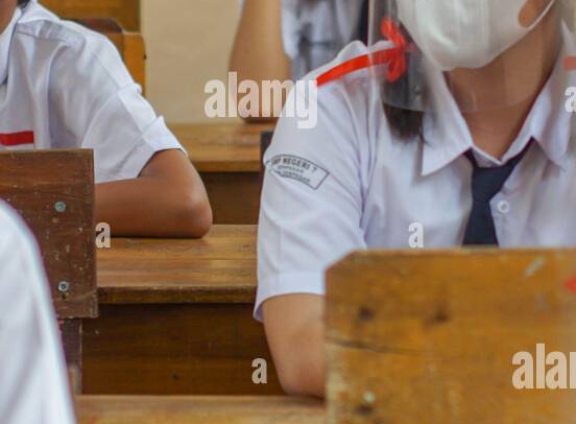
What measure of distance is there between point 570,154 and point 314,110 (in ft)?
1.09

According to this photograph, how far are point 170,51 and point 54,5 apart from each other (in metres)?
0.98

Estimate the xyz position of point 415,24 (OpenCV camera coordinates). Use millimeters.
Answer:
(158, -232, 1801)

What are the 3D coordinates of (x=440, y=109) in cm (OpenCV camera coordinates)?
(20, -13, 187)

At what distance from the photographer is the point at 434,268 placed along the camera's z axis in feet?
3.89

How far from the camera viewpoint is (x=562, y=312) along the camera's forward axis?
1196 millimetres

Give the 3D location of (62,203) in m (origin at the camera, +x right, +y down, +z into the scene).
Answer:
(-0.27, -0.01, 1.72)

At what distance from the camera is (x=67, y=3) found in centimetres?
390

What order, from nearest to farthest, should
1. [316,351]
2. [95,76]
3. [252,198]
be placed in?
[316,351]
[95,76]
[252,198]

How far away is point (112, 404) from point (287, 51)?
2144 mm

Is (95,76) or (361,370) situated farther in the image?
(95,76)

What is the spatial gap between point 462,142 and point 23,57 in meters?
0.93

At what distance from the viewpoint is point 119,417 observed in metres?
1.53

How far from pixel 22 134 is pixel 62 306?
0.83 metres

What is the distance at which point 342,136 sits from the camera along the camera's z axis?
189 cm

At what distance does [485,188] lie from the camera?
185 cm

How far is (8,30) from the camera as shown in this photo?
246 centimetres

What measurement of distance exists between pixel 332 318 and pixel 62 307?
24.9 inches

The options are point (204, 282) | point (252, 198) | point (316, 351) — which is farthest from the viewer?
point (252, 198)

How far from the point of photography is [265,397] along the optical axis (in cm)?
160

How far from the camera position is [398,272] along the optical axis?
118 cm

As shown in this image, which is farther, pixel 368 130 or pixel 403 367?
pixel 368 130

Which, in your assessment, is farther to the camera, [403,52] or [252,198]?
[252,198]
